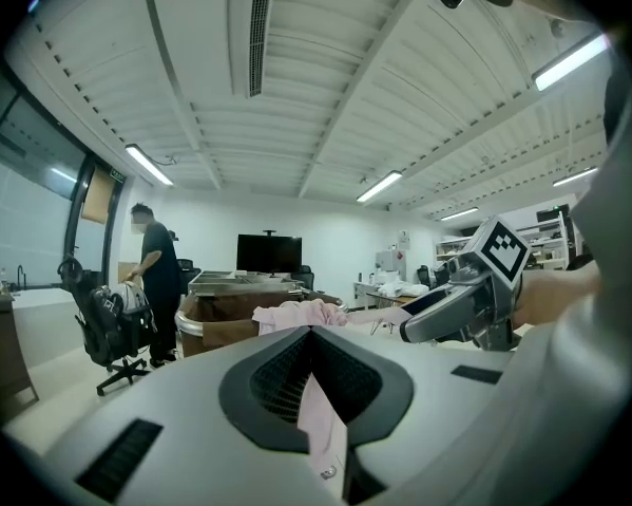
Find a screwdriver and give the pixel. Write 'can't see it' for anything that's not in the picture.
can't see it
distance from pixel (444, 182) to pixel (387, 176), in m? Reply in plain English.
They're about 1.94 metres apart.
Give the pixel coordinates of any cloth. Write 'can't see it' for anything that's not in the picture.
(299, 316)
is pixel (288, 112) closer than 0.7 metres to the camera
no
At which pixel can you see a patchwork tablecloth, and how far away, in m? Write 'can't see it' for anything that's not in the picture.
can't see it
